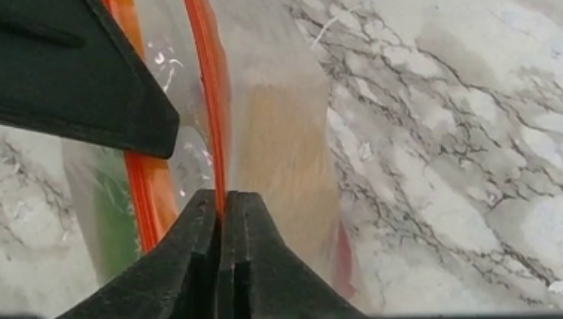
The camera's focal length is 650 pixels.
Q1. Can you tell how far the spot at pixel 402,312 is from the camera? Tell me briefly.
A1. 35.0cm.

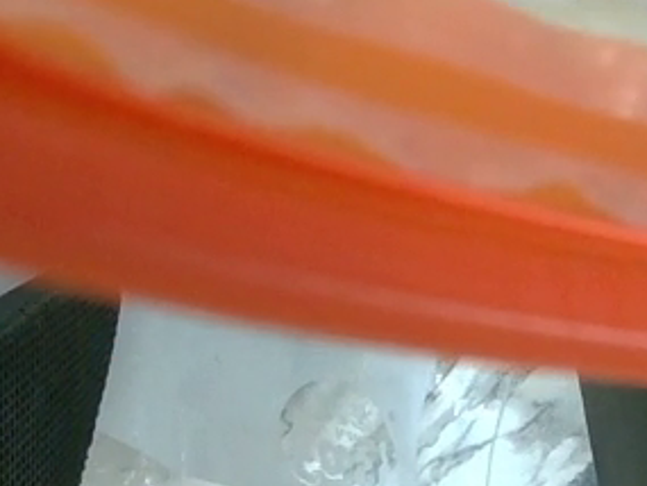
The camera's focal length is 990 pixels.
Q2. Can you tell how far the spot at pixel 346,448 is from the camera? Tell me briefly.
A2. 22.1cm.

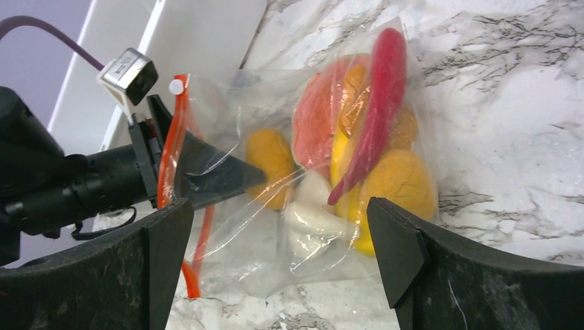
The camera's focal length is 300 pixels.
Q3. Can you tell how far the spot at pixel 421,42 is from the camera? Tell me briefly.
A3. 27.9cm.

